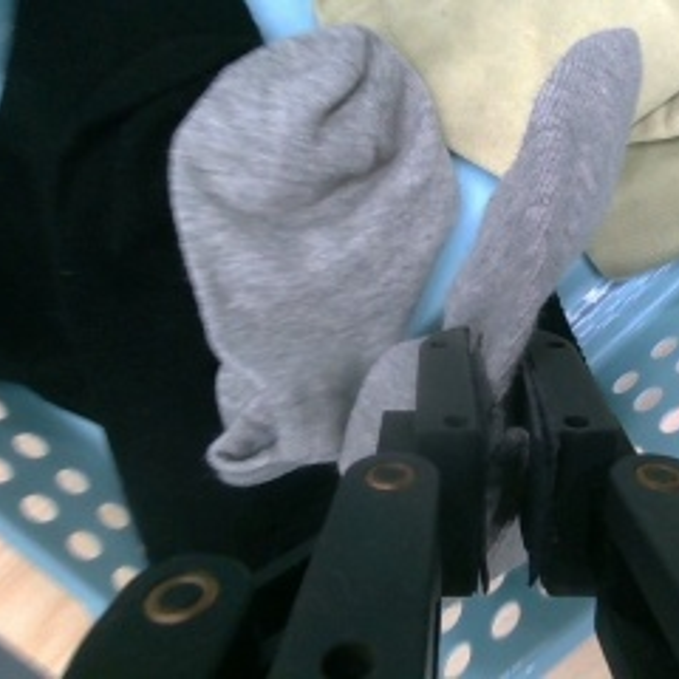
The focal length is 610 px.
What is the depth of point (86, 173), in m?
0.159
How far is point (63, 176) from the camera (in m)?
0.159
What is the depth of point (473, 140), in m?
0.175
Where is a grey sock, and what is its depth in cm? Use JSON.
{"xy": [315, 188], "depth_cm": 15.1}
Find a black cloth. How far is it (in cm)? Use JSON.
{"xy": [38, 298], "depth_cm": 16.4}
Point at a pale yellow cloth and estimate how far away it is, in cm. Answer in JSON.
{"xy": [485, 46], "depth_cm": 17.0}
